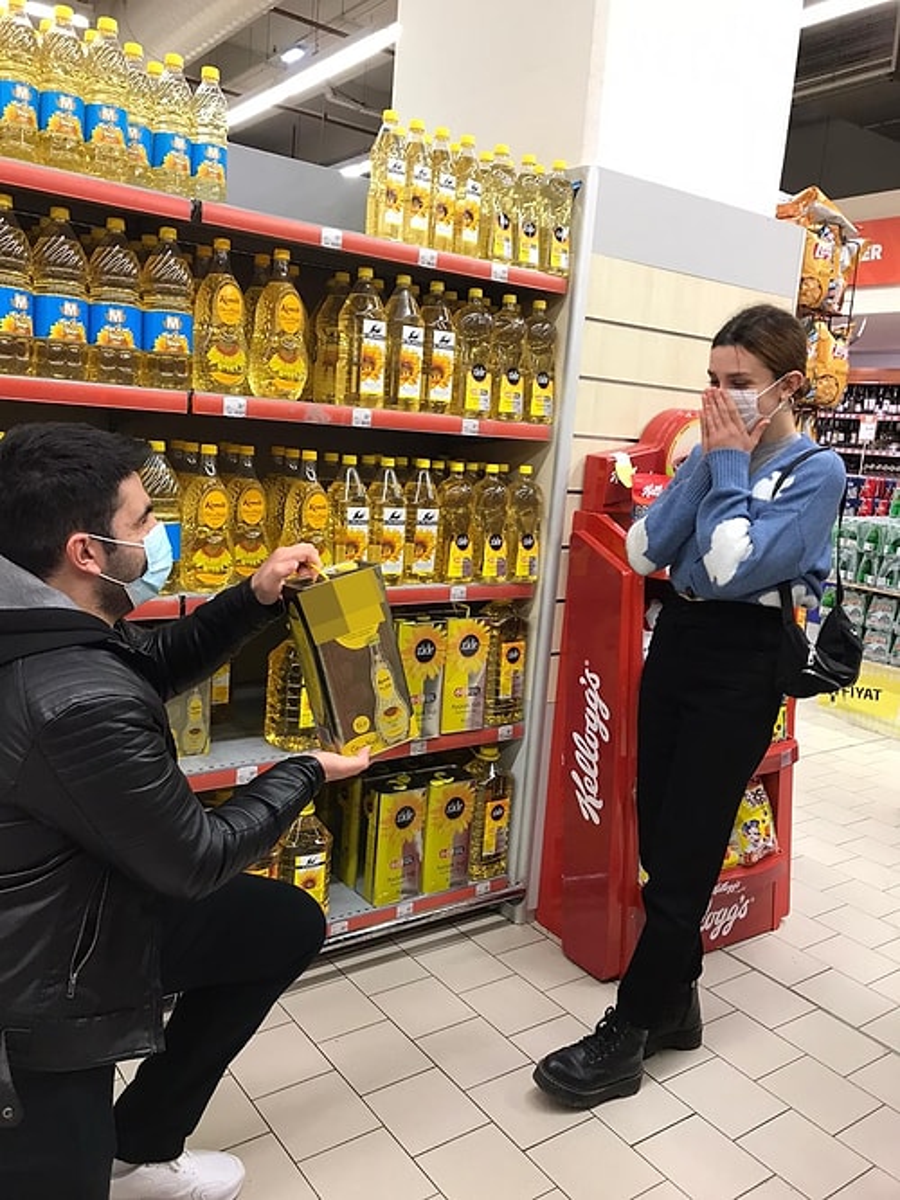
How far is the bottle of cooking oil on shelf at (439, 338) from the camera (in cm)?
299.6
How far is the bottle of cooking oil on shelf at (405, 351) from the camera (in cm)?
293.6
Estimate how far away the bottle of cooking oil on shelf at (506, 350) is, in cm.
314.6
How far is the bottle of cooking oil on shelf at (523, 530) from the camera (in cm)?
324.6
